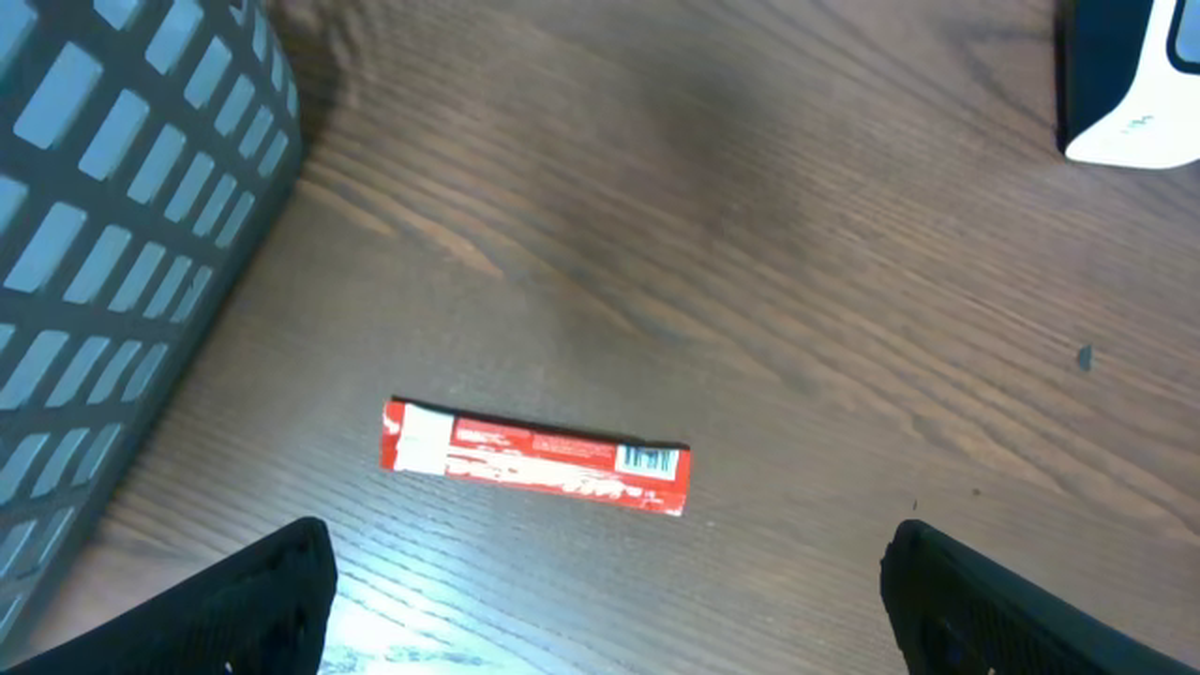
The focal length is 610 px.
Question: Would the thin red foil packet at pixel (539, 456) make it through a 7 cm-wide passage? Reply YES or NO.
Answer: YES

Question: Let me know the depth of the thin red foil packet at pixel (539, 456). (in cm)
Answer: 32 cm

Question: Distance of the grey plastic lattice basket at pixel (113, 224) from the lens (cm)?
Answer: 20 cm

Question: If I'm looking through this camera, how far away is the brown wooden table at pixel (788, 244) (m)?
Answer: 0.35 m

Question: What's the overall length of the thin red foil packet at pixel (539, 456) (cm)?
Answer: 16 cm

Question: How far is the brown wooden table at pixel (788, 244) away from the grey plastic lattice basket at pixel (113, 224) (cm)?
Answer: 31 cm

